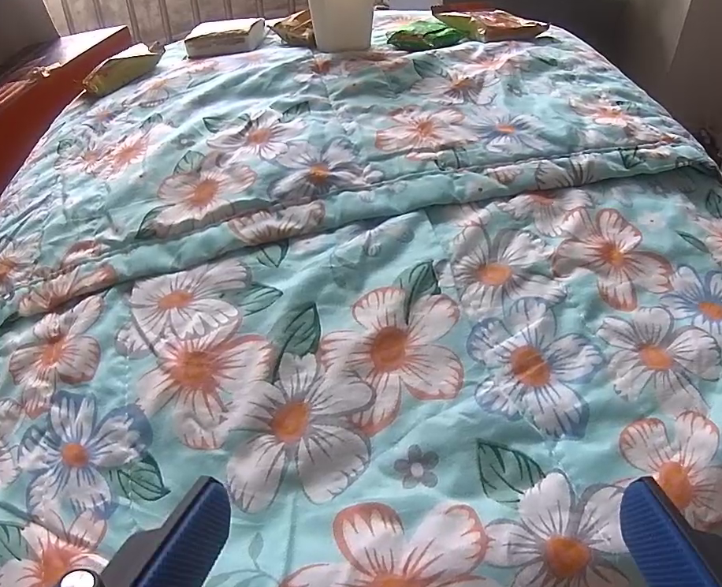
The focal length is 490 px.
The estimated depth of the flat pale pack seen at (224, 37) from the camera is 44 cm.
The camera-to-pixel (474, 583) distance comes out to 14 cm.
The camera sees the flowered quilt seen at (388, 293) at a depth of 24 cm.
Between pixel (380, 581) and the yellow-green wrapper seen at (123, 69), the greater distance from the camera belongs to the yellow-green wrapper seen at (123, 69).
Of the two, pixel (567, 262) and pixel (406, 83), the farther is pixel (406, 83).
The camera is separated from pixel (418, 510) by 17 cm.
